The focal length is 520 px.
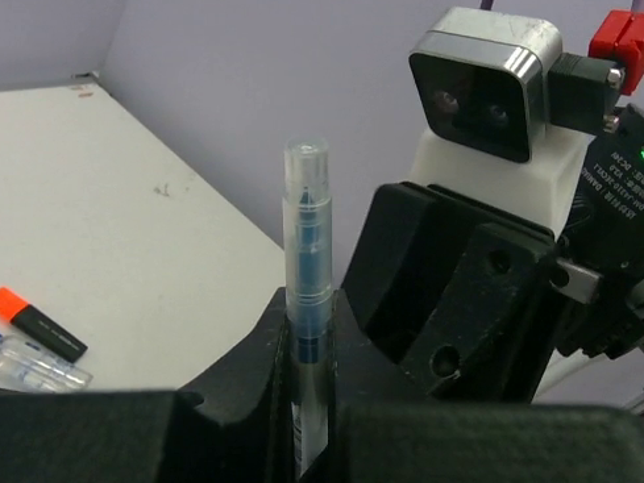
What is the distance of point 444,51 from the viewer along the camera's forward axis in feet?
0.491

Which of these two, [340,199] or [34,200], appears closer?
[34,200]

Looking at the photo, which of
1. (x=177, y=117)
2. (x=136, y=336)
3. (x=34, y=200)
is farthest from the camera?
(x=177, y=117)

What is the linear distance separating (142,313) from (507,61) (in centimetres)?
55.5

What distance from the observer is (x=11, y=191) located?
63.4 centimetres

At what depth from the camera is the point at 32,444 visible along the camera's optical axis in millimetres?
33

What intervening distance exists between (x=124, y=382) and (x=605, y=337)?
458 millimetres

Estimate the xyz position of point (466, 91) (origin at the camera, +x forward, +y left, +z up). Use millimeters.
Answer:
(153, -44, 45)

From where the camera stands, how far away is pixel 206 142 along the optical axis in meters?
0.902

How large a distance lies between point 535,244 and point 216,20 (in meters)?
0.797

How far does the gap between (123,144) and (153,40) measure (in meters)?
0.204

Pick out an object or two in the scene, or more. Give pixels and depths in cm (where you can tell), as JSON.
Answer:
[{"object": "clear blue highlighter pen", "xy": [307, 249]}, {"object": "blue-capped bottle", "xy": [15, 358], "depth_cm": 47.2}, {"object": "orange-capped highlighter", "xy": [34, 321], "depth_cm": 51.6}]

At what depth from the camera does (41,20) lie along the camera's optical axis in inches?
30.53

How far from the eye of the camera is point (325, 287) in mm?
112

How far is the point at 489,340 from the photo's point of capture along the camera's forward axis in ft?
0.478

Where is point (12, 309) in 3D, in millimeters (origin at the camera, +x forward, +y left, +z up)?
(514, 306, -68)

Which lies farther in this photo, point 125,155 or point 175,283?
point 125,155

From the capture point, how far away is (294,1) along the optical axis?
760 mm
